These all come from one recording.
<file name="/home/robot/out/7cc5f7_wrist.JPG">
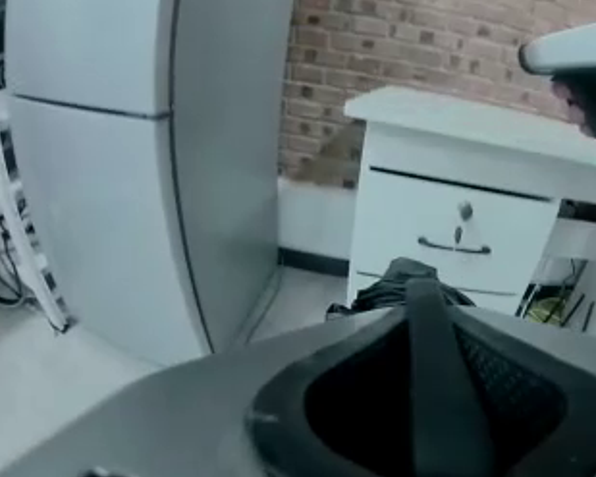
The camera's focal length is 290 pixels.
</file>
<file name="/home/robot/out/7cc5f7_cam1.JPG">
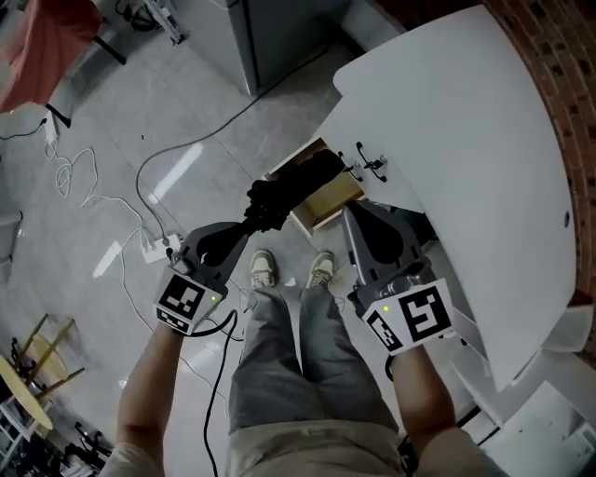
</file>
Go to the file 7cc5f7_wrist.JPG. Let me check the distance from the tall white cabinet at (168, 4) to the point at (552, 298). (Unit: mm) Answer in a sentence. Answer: The real-world distance between the tall white cabinet at (168, 4) and the point at (552, 298) is approximately 1459 millimeters.
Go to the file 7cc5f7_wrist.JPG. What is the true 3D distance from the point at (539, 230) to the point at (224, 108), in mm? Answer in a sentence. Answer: The 3D distance between the point at (539, 230) and the point at (224, 108) comes to 652 millimeters.
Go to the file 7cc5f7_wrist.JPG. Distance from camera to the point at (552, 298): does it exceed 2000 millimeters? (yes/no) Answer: no
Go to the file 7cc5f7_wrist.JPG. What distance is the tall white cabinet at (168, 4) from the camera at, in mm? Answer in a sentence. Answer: Looking through the camera, the tall white cabinet at (168, 4) is about 367 millimeters away.
